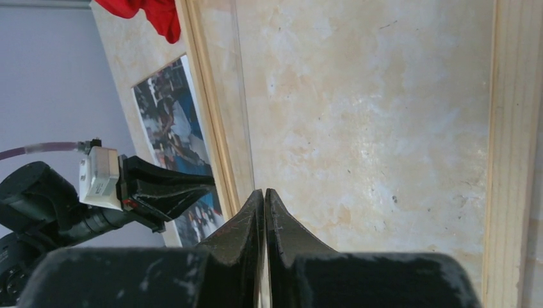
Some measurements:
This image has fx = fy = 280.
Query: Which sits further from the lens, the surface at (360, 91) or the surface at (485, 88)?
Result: the surface at (360, 91)
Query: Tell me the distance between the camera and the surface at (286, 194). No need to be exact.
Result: 32 centimetres
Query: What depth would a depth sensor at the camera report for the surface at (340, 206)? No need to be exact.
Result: 27 centimetres
